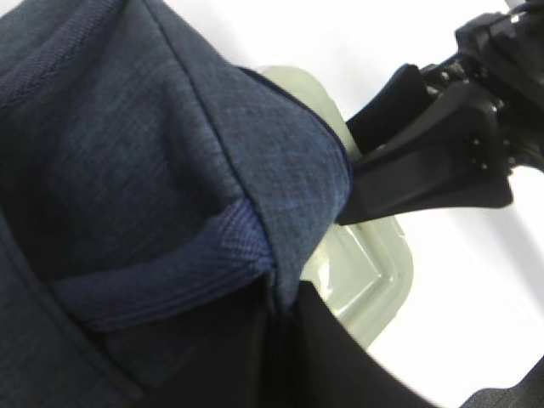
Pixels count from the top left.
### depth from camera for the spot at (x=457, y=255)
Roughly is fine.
41 cm

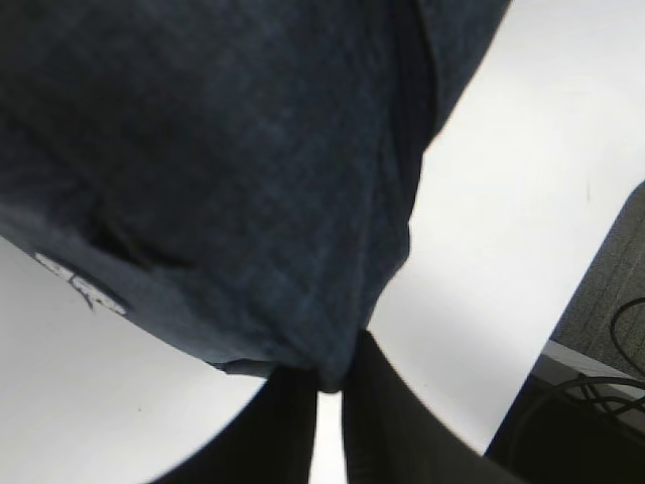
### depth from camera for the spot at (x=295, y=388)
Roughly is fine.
9 cm

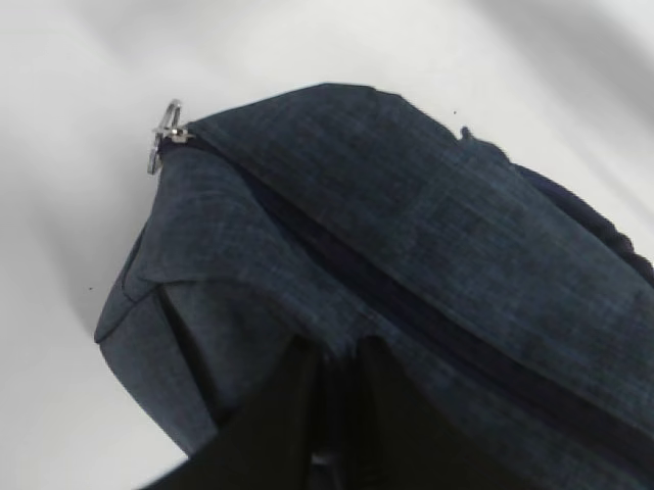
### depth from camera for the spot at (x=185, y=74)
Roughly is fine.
25 cm

